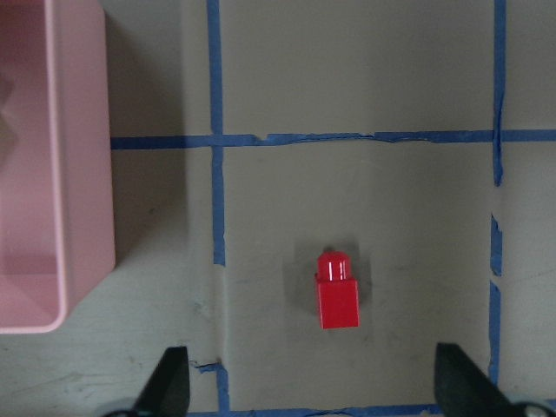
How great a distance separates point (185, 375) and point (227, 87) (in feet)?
0.809

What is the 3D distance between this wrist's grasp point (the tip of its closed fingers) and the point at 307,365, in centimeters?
20.9

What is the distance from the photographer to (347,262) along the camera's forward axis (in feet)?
1.066

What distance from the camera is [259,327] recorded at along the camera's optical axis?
349mm

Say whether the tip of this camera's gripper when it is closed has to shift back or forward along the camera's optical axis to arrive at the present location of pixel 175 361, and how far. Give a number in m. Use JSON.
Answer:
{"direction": "back", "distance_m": 0.027}

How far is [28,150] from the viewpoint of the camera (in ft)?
1.082

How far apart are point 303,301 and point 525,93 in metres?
0.255

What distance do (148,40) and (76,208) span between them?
0.154 meters

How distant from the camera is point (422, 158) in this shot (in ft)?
1.113

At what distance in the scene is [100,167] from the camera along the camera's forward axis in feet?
1.001

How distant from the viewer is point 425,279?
0.348 m

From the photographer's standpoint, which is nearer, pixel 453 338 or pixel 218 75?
pixel 218 75

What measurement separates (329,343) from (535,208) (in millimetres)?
211

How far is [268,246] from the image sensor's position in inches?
13.50

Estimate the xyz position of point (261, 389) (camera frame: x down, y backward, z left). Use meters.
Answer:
(0.158, -0.353, 0.016)

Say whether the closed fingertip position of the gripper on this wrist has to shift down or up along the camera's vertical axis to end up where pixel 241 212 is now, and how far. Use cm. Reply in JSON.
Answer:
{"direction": "up", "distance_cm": 5.4}

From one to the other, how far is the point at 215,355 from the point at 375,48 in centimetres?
29.2

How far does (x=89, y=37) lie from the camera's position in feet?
0.939

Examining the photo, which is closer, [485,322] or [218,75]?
[218,75]

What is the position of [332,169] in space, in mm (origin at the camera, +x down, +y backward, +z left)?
(-32, -338, -44)

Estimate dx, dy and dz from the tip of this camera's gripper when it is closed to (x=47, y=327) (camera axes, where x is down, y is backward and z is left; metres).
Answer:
(0.011, -0.072, 0.146)

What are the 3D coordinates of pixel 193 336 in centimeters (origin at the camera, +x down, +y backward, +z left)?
(11.0, -34.8, 7.4)

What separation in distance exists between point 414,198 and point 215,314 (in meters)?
0.196

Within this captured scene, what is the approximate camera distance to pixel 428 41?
0.331m
